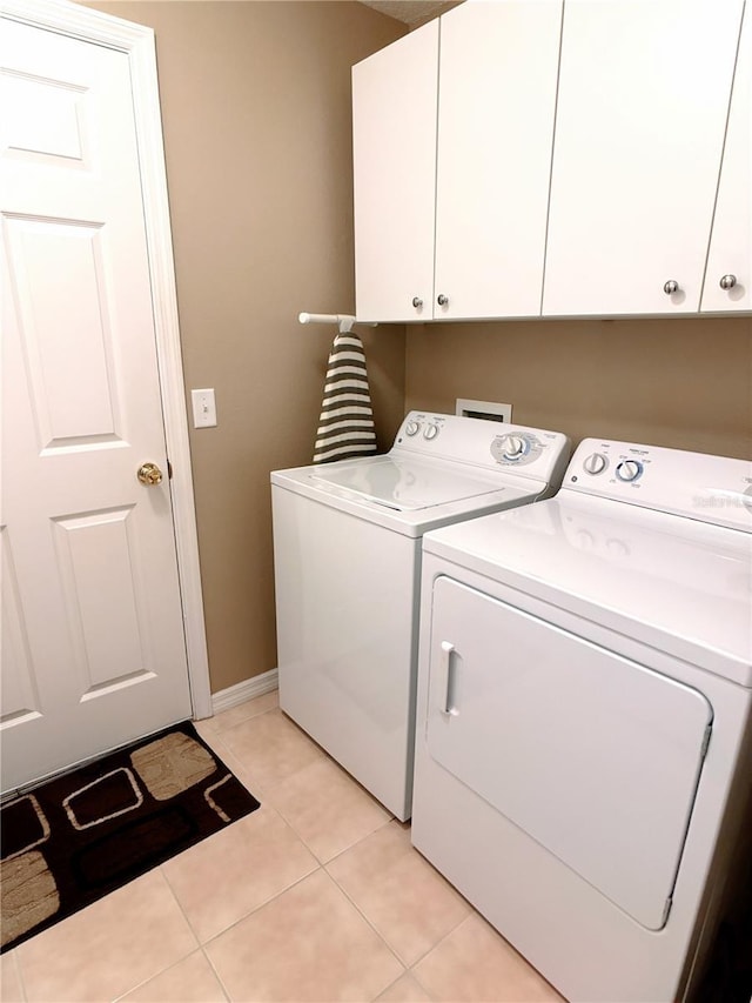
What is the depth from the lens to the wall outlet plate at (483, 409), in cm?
204.7
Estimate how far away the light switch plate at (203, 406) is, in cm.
185.4
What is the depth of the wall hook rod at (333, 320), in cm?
195.1
